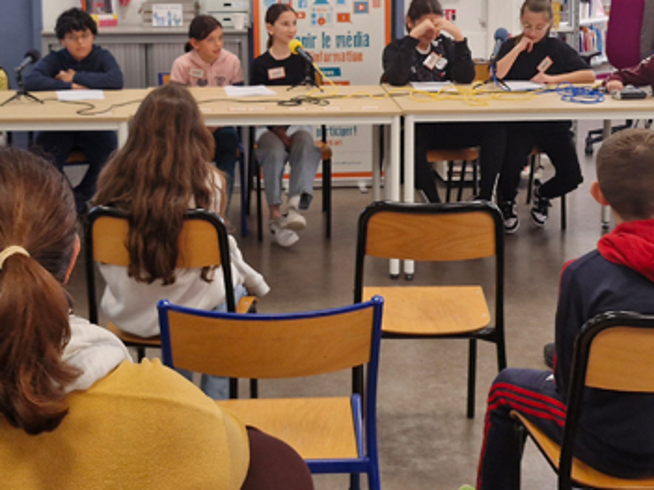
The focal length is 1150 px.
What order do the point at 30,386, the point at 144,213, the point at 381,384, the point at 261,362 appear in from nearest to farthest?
the point at 30,386 → the point at 261,362 → the point at 144,213 → the point at 381,384

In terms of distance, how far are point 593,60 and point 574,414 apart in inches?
359

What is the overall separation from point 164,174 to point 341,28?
395cm

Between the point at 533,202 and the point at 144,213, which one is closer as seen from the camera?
the point at 144,213

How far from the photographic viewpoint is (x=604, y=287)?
225 centimetres

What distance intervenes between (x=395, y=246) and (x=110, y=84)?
3.05m

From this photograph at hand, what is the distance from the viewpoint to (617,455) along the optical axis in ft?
7.39

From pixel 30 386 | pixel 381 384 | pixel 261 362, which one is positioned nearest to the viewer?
pixel 30 386

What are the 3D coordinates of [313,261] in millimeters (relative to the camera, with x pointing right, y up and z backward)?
(-60, -75, -5239)

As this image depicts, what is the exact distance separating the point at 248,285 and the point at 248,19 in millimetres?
3799

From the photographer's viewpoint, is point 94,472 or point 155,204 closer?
point 94,472

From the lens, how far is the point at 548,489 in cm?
304

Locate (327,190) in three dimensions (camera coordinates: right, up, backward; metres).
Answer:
(0.00, 0.27, -5.64)

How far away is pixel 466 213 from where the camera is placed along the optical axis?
10.2ft

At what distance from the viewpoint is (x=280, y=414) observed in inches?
95.9

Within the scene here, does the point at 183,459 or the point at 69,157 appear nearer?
the point at 183,459

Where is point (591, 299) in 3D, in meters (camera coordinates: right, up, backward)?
(0.52, -0.10, -2.26)

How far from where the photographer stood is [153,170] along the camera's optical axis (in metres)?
3.11

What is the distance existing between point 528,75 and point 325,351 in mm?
3940

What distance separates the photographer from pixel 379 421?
11.3ft

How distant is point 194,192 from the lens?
3.19 m

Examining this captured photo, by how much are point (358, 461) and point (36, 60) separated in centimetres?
488

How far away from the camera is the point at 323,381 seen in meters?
3.80
